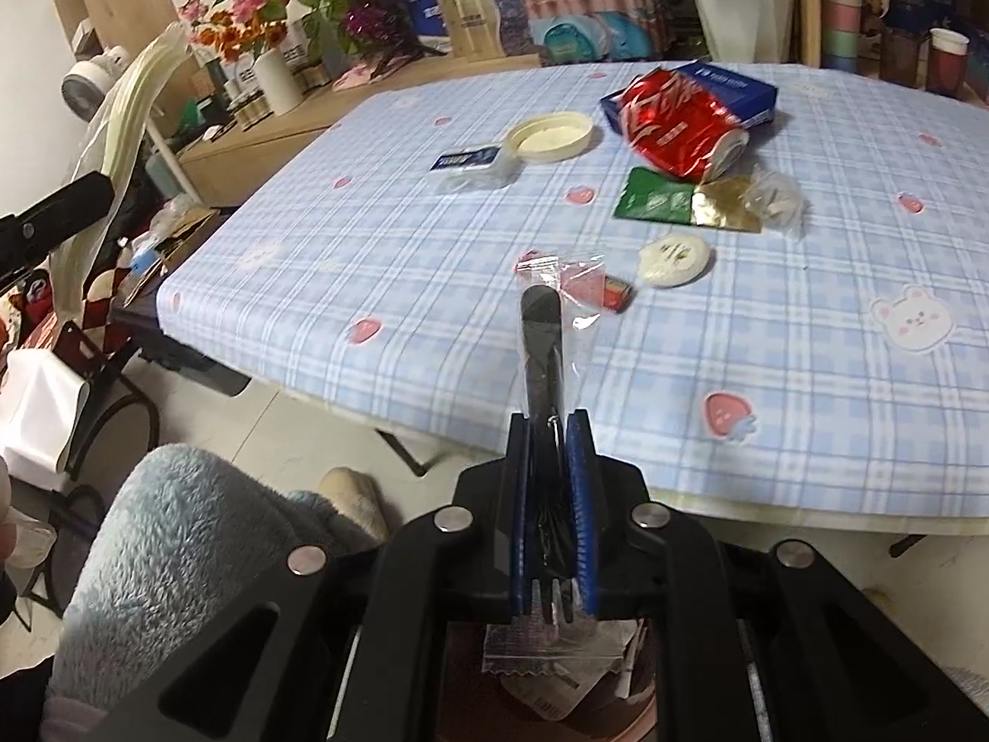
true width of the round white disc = 5.0 centimetres
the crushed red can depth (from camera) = 35.7 centimetres
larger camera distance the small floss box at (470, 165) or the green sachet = The small floss box
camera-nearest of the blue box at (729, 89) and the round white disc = The round white disc
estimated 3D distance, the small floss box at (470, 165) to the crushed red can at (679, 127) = 19.3 centimetres
